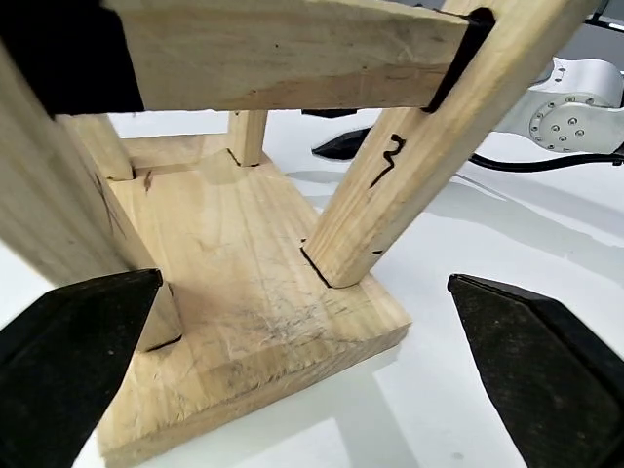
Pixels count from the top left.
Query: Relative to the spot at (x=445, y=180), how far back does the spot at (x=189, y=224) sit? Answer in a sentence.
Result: Measured from the camera, the spot at (x=189, y=224) sits behind the spot at (x=445, y=180) by 77 mm.
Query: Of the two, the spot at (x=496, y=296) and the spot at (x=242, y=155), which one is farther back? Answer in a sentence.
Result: Of the two, the spot at (x=496, y=296) and the spot at (x=242, y=155), the farther is the spot at (x=242, y=155).
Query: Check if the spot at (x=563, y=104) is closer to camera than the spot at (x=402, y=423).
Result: no
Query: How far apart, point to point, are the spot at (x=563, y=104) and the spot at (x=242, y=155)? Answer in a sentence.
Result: The distance of the spot at (x=563, y=104) from the spot at (x=242, y=155) is about 269 mm.
